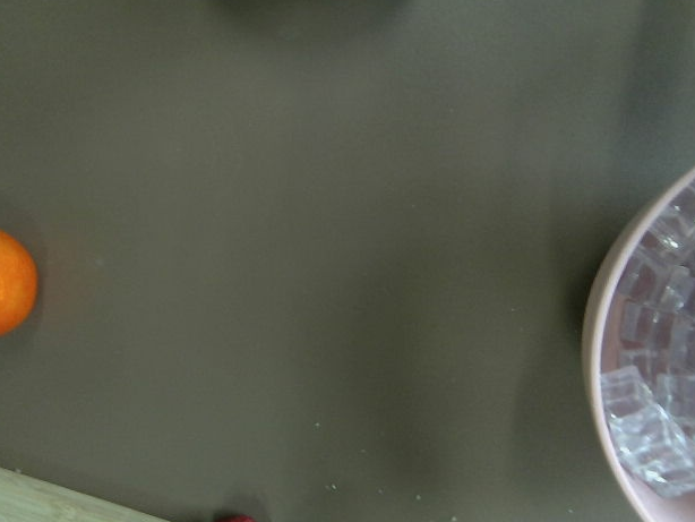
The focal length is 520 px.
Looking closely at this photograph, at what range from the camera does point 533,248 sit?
11.84 inches

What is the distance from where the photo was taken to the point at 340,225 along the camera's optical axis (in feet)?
1.04

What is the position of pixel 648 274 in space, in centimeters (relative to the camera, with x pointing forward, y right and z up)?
(26.5, 15.3, -0.7)

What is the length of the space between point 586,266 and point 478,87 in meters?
0.12

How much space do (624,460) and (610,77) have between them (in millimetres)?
201

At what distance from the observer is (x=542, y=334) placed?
30.3cm

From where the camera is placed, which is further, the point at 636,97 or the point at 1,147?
the point at 1,147

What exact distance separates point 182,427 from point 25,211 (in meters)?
0.18

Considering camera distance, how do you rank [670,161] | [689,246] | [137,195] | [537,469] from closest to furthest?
[689,246] → [670,161] → [537,469] → [137,195]

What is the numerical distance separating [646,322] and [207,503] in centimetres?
28.4

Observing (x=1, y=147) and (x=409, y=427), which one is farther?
(x=1, y=147)

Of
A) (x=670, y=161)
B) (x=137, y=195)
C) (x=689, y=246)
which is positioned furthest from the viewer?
(x=137, y=195)

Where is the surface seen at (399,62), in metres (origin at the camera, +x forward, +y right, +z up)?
(0.306, 0.030, 0.116)

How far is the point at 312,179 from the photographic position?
31.8 centimetres

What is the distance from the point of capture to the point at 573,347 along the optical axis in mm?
301

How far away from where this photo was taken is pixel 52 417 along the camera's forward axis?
35.3 centimetres

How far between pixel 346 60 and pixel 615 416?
23.9 centimetres

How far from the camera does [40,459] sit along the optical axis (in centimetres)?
35.6

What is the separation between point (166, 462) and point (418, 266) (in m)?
0.21

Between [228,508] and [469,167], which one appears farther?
[228,508]

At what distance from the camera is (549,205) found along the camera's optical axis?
29.8cm

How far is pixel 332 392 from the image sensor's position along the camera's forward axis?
32.4 cm

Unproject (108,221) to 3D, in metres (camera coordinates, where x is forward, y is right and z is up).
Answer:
(0.339, -0.155, 0.026)
